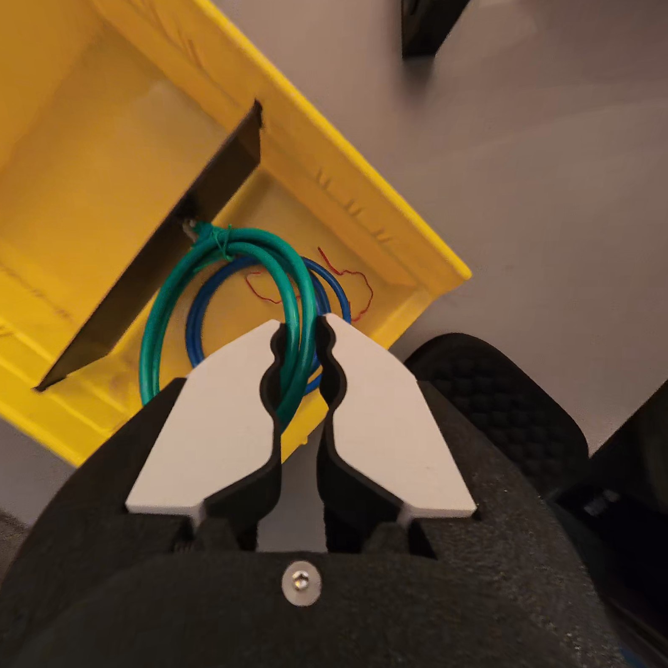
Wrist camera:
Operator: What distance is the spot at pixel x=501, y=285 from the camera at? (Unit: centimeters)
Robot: Depth: 28.8 cm.
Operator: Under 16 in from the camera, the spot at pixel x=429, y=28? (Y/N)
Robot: Y
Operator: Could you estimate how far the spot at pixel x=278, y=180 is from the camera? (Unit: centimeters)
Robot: Somewhere near 24.8 cm.
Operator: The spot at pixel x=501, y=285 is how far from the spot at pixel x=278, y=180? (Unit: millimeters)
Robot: They're about 192 mm apart.
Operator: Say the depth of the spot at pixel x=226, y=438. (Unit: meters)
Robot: I'd say 0.074 m.
